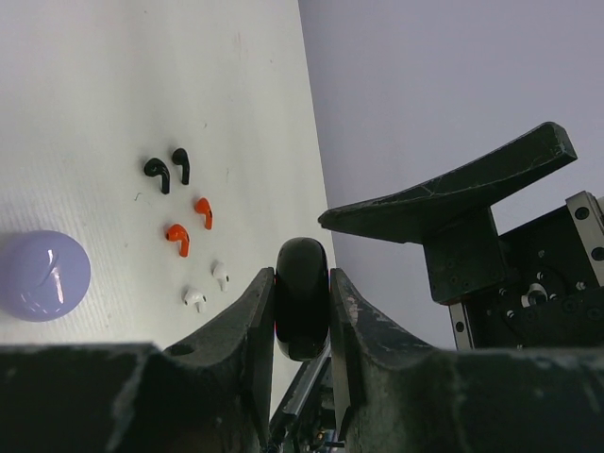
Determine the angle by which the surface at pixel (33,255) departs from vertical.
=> about 69°
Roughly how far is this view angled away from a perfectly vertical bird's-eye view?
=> about 70°
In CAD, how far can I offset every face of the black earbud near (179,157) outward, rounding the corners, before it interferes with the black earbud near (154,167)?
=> about 2.2 centimeters
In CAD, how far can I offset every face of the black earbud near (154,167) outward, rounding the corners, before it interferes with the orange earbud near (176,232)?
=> about 2.6 centimeters
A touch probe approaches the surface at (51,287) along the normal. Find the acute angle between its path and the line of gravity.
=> about 2°
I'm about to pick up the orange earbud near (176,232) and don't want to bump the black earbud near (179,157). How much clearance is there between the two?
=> about 4.2 centimeters
